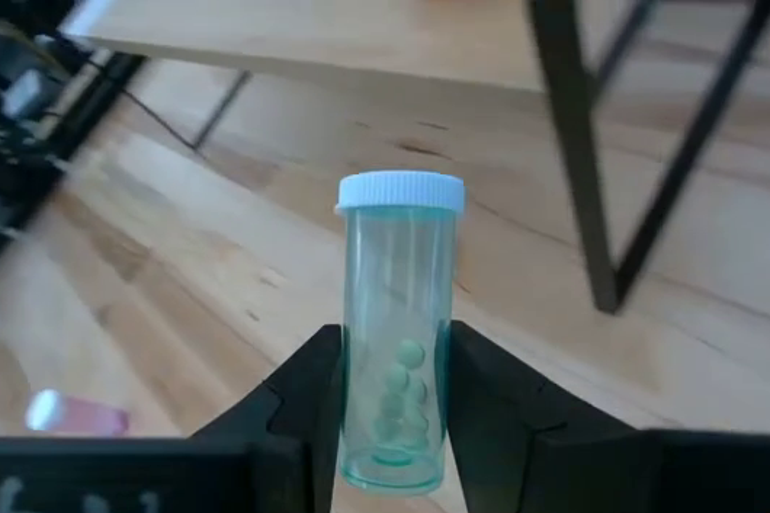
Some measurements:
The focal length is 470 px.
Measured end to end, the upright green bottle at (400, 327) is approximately 6.4 cm.
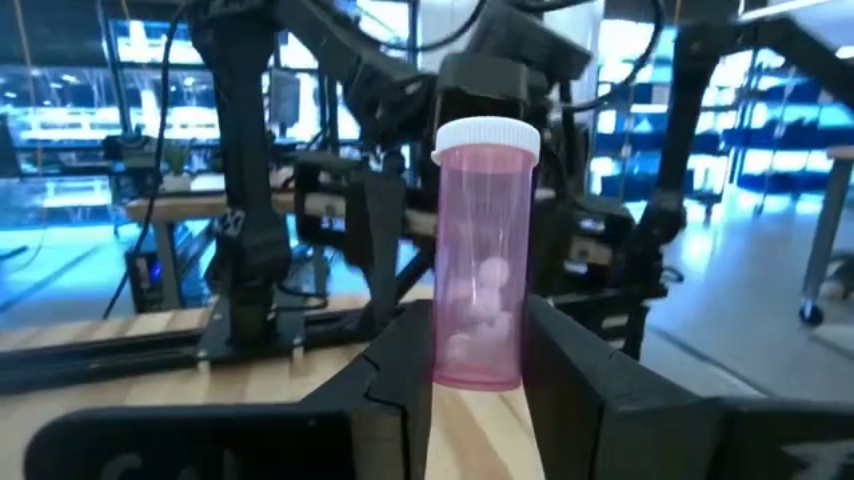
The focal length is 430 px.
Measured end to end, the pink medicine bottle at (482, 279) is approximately 6.1 cm.
